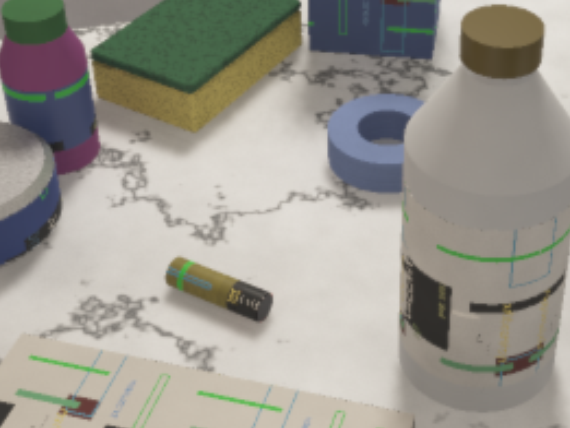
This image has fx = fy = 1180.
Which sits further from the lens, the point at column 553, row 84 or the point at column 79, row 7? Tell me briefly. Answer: The point at column 79, row 7 is the more distant one.
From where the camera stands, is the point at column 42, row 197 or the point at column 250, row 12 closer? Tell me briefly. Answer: the point at column 42, row 197
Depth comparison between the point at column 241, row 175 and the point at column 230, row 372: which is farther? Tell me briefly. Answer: My answer is the point at column 241, row 175.
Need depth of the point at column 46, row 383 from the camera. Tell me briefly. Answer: About 497 millimeters from the camera.
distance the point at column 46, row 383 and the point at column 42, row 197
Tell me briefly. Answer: It's about 108 millimeters.
